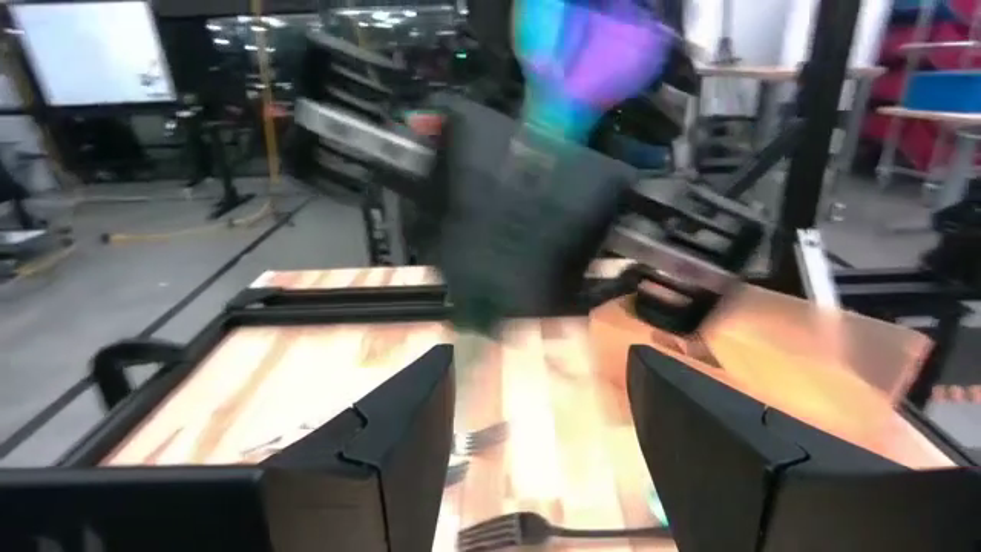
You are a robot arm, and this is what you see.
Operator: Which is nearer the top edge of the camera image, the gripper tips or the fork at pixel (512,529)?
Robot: The gripper tips are nearer the top of the camera image than the fork at pixel (512,529).
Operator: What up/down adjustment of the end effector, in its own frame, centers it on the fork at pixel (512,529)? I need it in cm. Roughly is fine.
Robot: Move 23cm down.
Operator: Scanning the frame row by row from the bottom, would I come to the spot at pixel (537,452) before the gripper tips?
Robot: Yes.
